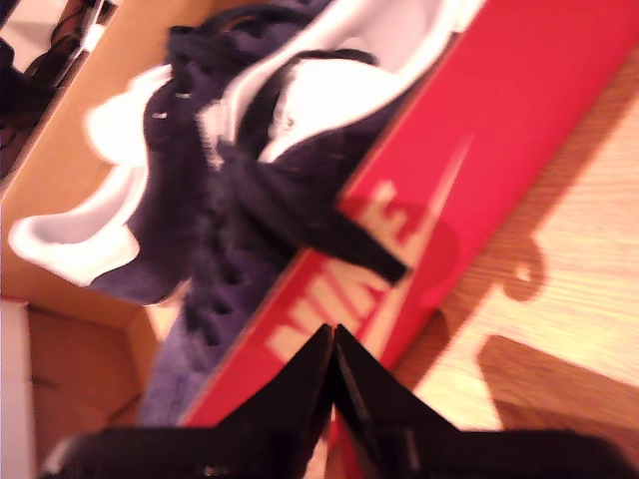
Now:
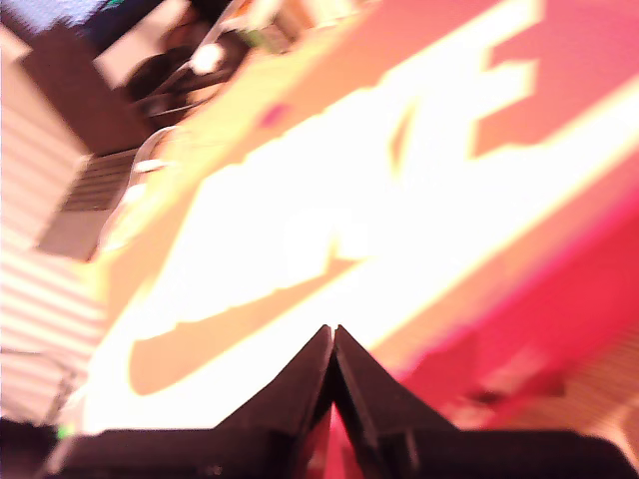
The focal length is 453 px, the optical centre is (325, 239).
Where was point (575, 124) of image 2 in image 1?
out of view
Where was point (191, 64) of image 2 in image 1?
[82, 52]
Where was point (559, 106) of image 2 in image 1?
out of view
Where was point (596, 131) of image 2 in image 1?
out of view
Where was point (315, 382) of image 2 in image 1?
on the gripper
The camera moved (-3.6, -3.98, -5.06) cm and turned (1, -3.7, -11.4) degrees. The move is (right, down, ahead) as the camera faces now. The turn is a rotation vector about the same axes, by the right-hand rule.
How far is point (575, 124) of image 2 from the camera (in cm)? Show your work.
In image 1: out of view, so can't triangulate
Estimated depth ~ 16.3 cm
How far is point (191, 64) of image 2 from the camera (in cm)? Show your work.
In image 1: (82, 52)
Lens distortion: small
Corrected for the turn = (82, 52) rotated by (-1, 3.7, 11.4) degrees = (159, 27)
Shift in y = 27 - 64 = -37 px
Pixels from centre = 27 - 239 = -212 px
Depth = (focal length * move down - pixels from centre * move ahead) / shift = (453 * (-3.98) - (-212) * (-5.06)) / (-37) = (-1802.94 - 1072.72) / (-37) = -2875.66 / (-37) = 77.7 cm
